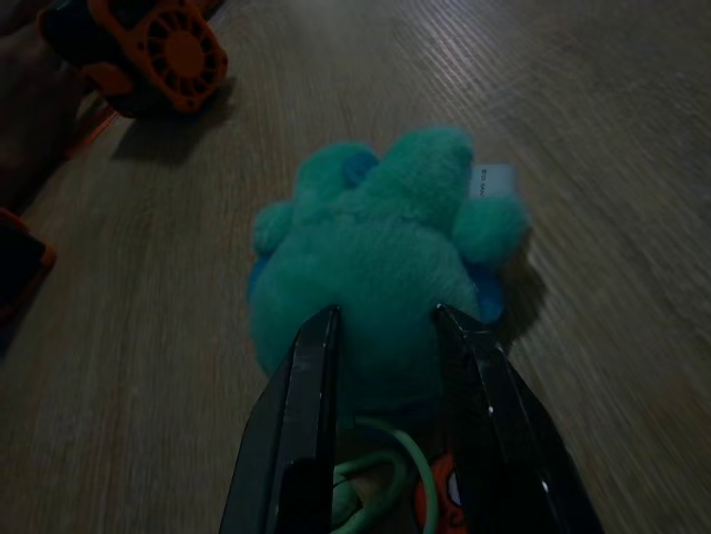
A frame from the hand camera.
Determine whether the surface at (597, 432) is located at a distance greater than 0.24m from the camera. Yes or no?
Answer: no
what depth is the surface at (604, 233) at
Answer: The distance between the lens and the surface at (604, 233) is 0.155m.
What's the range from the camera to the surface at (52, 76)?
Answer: The distance between the lens and the surface at (52, 76) is 0.376m.
